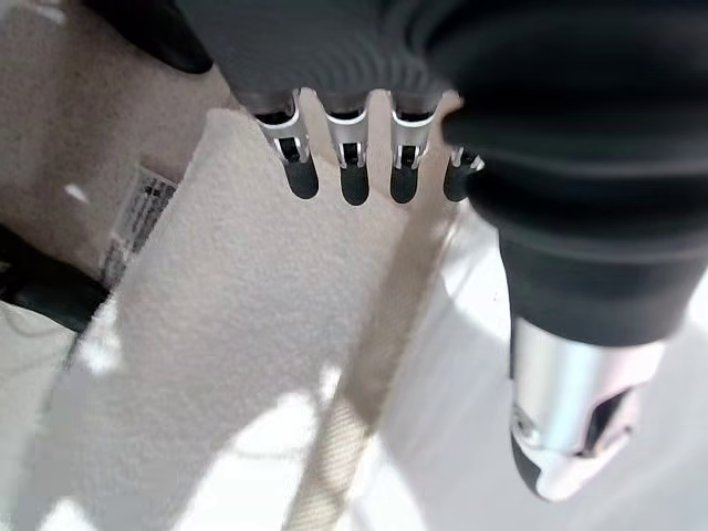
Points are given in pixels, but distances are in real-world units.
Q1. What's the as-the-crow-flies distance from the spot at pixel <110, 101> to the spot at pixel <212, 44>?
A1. 625 millimetres

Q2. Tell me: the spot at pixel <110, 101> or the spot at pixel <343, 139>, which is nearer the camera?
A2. the spot at pixel <343, 139>

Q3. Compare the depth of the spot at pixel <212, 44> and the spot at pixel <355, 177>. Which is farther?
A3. the spot at pixel <355, 177>

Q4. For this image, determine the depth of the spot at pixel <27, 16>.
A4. 515 millimetres

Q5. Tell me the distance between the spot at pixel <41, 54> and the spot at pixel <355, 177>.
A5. 673 millimetres

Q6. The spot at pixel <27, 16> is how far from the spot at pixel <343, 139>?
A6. 715 millimetres

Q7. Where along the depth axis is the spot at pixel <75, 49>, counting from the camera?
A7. 529 millimetres

